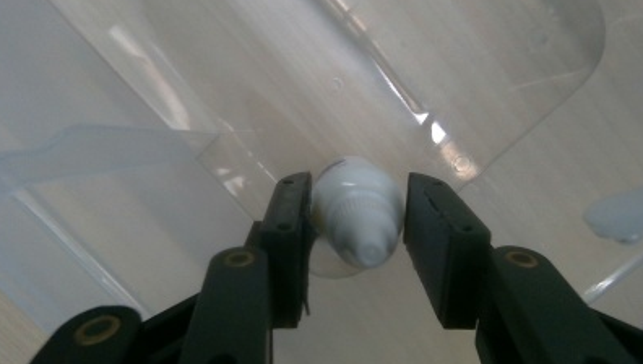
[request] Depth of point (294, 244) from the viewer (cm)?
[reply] 7.4
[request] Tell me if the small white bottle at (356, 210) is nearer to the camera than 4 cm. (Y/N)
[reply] N
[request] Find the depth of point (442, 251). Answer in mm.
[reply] 76
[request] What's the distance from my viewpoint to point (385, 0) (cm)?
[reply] 15.1
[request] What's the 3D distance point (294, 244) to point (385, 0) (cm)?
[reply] 12.4
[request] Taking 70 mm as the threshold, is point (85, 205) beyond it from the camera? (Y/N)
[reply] Y
